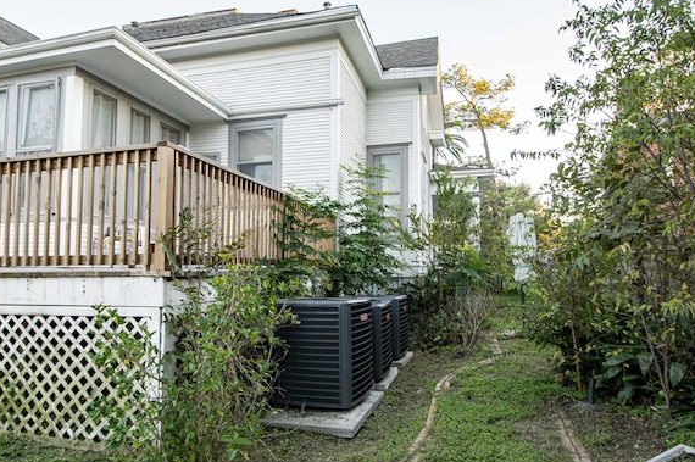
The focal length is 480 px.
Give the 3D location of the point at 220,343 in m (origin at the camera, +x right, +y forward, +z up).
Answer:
(-0.73, 2.68, -0.64)

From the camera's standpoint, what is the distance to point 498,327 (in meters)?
7.51

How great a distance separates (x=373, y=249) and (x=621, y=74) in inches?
160

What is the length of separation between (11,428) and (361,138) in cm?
707

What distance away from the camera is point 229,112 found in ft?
26.4

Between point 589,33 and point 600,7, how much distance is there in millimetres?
171

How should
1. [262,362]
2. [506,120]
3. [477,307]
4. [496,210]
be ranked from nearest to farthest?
[262,362] → [477,307] → [496,210] → [506,120]

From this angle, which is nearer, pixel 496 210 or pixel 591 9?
pixel 591 9

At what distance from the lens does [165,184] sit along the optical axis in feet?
11.2

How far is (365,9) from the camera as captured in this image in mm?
7661

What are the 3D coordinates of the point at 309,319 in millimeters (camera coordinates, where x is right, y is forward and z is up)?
(-304, 3715, -700)

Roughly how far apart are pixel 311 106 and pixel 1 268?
5.04 m

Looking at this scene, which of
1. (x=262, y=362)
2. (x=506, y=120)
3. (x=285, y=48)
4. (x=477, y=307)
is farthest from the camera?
(x=506, y=120)

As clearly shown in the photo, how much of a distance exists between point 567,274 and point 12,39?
35.3 feet

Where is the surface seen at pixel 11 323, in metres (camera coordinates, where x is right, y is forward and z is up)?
(-2.72, 3.79, -0.75)

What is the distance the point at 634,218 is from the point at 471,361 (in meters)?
3.00

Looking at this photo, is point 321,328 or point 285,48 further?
point 285,48

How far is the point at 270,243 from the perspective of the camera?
535cm

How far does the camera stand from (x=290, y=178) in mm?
7810

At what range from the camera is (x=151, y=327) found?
328 centimetres

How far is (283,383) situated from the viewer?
12.4ft

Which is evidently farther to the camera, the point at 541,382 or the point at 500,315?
the point at 500,315

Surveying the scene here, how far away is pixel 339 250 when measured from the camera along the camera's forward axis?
7025 millimetres
